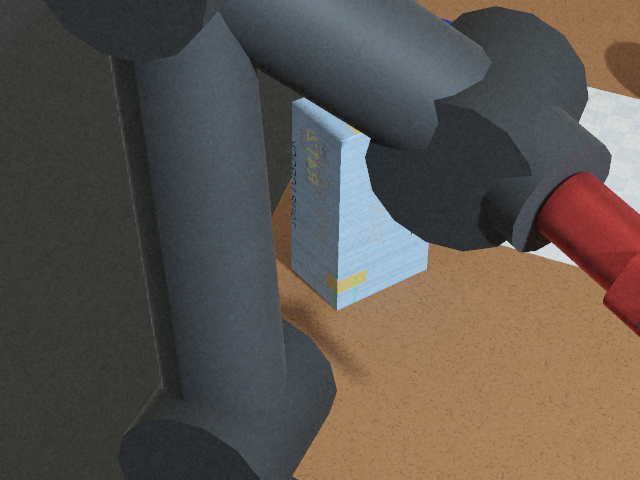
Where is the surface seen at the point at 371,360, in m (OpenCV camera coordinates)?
(0.040, 0.094, 1.321)

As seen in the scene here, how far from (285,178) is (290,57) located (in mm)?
1850

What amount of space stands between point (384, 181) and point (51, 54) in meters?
2.128

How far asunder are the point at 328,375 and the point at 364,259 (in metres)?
0.278

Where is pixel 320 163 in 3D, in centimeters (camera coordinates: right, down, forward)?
(0.0, -5.9, 130.0)

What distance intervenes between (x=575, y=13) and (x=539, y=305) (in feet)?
1.528

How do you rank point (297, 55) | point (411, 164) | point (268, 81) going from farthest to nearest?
point (268, 81) > point (411, 164) > point (297, 55)

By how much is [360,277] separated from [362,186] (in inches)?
3.62

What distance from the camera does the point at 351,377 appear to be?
4.284 ft

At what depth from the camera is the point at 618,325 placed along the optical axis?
1.357 meters

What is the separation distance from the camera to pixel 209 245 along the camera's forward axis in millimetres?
942

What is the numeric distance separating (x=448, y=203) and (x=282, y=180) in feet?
5.820

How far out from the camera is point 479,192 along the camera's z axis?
3.132ft

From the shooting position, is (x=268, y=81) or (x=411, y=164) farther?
(x=268, y=81)

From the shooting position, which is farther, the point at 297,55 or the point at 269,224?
the point at 269,224

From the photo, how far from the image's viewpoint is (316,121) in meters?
1.282

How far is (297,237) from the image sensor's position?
1.377 meters

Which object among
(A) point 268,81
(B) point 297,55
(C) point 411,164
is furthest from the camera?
(A) point 268,81

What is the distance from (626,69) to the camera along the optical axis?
65.06 inches

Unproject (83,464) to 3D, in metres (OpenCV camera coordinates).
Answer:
(-0.313, 0.297, 2.238)

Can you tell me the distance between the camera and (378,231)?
1344mm

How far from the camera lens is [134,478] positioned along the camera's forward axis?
105.5 cm
